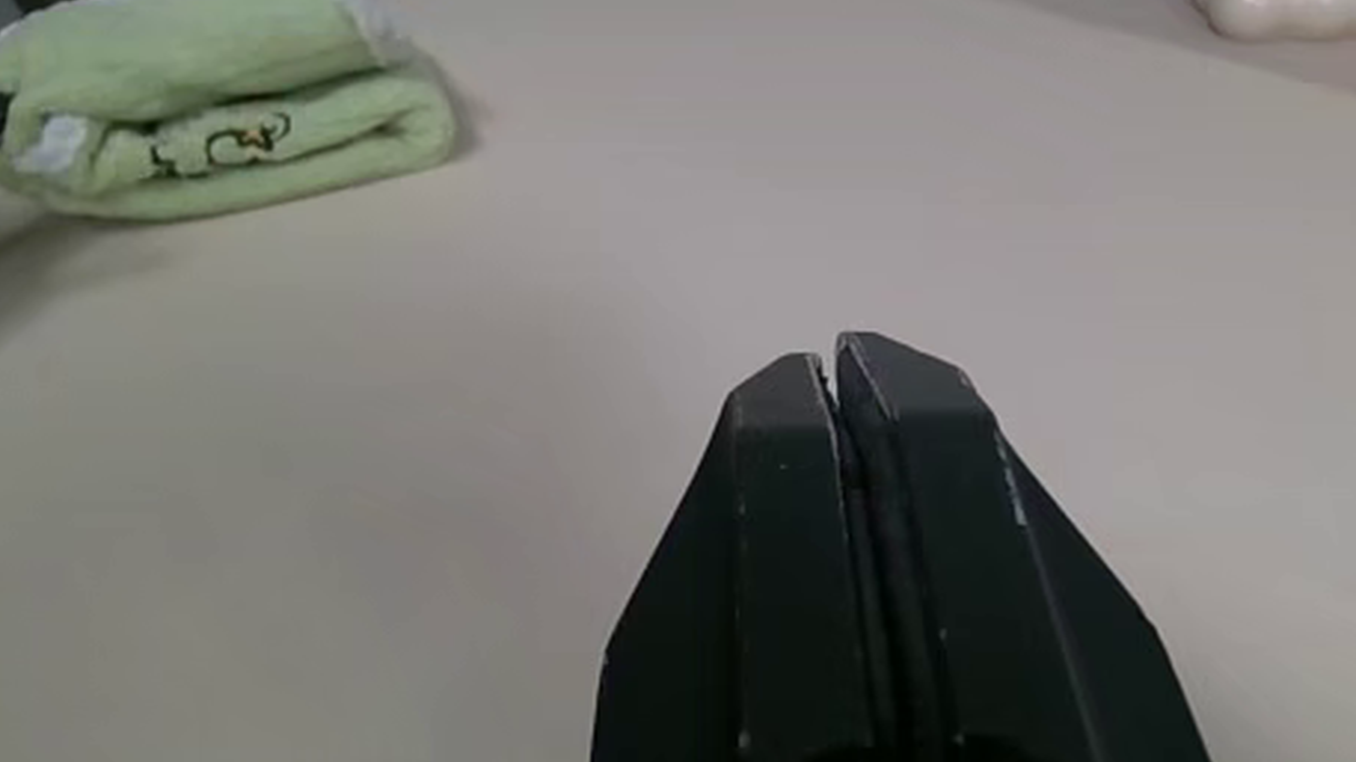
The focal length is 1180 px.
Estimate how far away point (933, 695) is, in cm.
6.0
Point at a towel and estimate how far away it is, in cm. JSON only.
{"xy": [241, 90], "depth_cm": 40.0}
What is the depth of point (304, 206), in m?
0.402
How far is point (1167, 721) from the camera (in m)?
0.061
